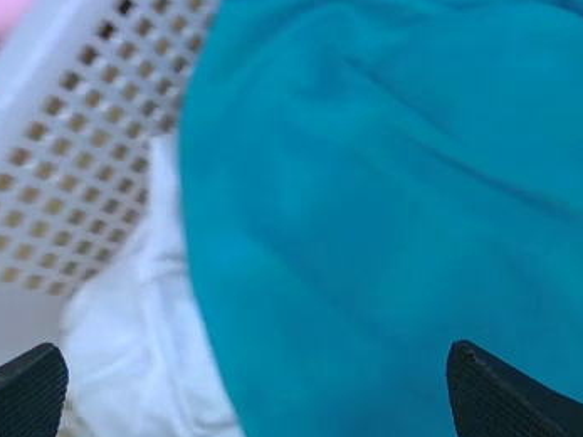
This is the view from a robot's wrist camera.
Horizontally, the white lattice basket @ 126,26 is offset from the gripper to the left.
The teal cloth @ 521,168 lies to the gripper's right.
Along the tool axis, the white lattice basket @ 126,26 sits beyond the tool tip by 0.122 meters.
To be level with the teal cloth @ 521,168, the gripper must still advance 0.081 meters.
